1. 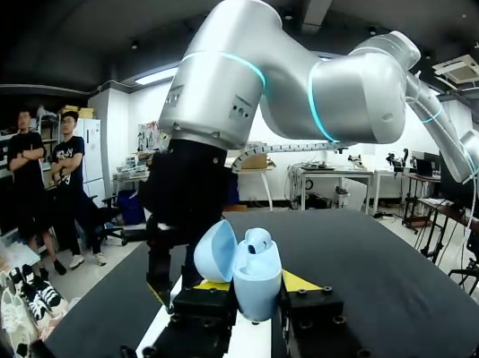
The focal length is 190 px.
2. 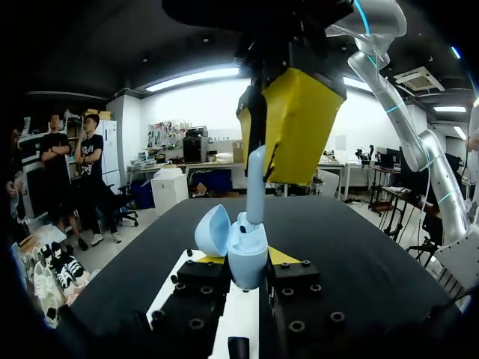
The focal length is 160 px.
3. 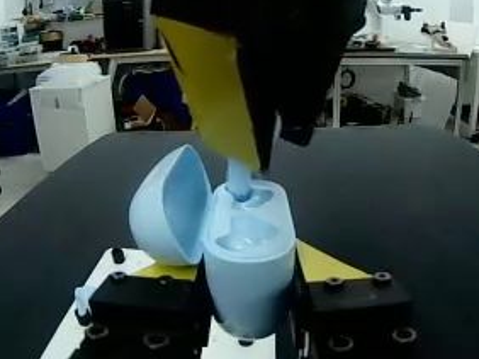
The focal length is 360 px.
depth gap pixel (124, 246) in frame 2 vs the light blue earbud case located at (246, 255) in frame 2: 128 cm.
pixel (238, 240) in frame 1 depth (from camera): 45 cm.
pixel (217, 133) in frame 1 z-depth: 16 cm.
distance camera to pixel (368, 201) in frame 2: 252 cm.
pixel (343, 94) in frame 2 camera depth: 4 cm.
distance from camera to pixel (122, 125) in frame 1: 326 cm.
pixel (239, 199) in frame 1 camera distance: 320 cm.
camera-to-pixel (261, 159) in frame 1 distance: 241 cm.
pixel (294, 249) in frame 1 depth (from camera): 38 cm.
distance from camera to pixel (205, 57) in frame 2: 204 cm.
